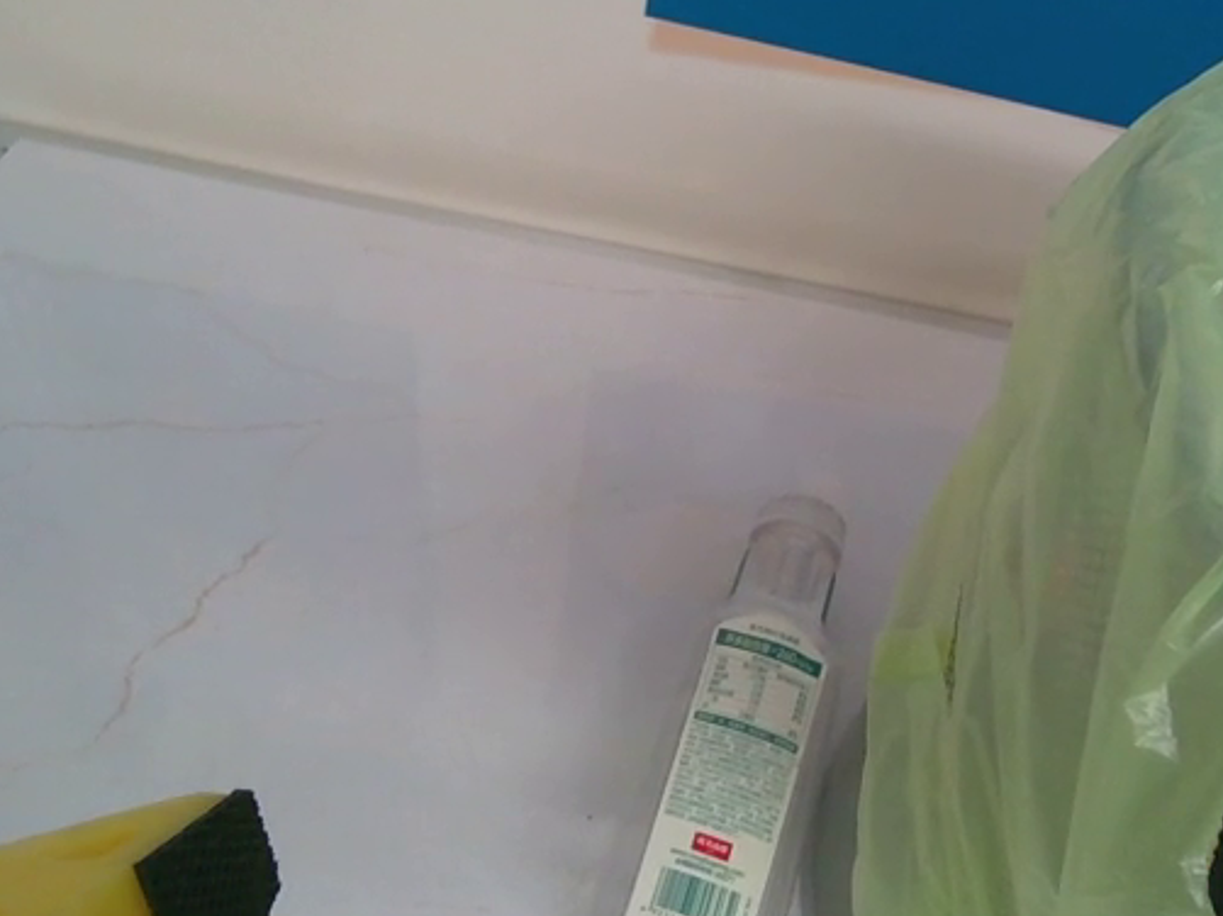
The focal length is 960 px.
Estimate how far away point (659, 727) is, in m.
0.385
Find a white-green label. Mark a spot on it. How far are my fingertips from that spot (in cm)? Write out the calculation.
Where the fingertips would meet: pixel (736, 839), depth ≈ 9.4 cm
White-green label: pixel (710, 851), depth ≈ 29.5 cm
Forward = object depth - fingertip depth = 29.5 - 9.4 = 20.1 cm
Right of the fingertips ≈ -0.5 cm
Down from the fingertips ≈ 7.9 cm
Straight-line distance = √(forward² + right² + down²) = √(20.1² + (-0.5)² + 7.9²) = 21.6 cm
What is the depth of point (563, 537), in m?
0.428
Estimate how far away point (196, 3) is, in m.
0.477
